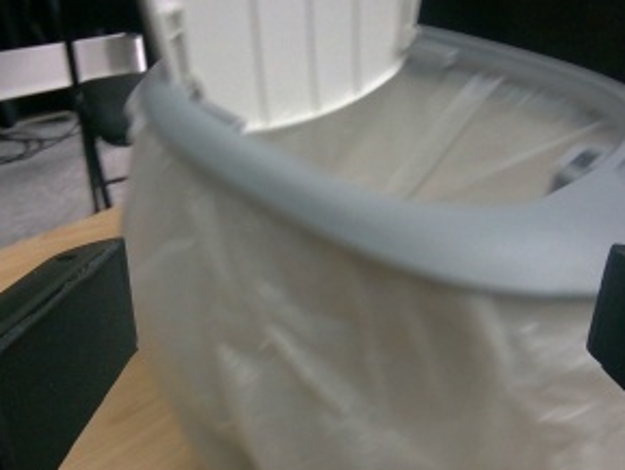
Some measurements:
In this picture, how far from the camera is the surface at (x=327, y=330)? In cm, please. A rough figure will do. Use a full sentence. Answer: The range from the camera to the surface at (x=327, y=330) is 14 cm.
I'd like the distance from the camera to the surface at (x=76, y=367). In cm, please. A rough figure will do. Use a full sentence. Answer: From the lens, the surface at (x=76, y=367) is about 7 cm away.
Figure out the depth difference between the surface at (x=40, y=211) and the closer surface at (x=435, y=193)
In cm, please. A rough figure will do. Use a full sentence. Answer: The camera's distance to the surface at (x=40, y=211) is greater than its distance to the surface at (x=435, y=193) by 127 cm.
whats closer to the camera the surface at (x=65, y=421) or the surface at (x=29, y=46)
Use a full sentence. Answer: Of the surface at (x=65, y=421) and the surface at (x=29, y=46), the camera is closer to the surface at (x=65, y=421).
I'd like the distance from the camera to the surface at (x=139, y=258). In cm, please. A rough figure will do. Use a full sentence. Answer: The z-distance from the camera to the surface at (x=139, y=258) is 18 cm.
